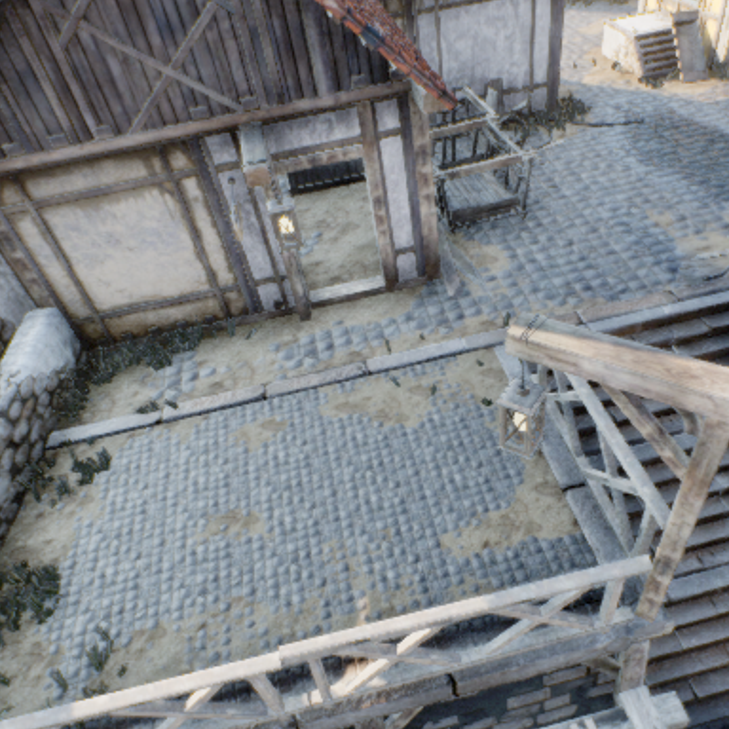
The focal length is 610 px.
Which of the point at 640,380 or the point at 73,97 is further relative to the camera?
the point at 73,97

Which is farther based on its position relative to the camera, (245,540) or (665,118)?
(665,118)

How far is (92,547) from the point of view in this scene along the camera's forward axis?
23.1 ft

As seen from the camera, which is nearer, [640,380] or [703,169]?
[640,380]

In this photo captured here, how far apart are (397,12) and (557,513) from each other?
10381 mm

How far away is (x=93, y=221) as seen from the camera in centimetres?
845

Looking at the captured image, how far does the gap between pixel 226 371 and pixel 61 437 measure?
91.7 inches

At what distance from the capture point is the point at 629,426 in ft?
26.8

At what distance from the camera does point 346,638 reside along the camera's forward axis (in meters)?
4.52

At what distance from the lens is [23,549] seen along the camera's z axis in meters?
7.18

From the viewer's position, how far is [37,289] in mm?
8935

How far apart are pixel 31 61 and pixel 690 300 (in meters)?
8.63

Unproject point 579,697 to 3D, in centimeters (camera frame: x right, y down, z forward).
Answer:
(236, 365, 621)

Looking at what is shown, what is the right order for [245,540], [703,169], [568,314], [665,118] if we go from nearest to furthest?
[245,540] → [568,314] → [703,169] → [665,118]

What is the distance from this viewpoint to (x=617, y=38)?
608 inches

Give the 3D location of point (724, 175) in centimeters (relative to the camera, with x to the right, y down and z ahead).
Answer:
(658, -340, 1094)

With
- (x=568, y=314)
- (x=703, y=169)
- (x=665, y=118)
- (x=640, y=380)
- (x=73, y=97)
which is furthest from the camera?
(x=665, y=118)

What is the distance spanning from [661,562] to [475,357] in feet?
13.6

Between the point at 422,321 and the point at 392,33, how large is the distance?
377 cm

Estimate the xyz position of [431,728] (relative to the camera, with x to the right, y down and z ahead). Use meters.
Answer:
(0.72, 3.84, 6.06)

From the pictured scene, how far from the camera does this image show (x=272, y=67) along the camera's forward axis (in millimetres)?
7332

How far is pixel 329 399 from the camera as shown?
823 centimetres

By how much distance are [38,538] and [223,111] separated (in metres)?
5.47
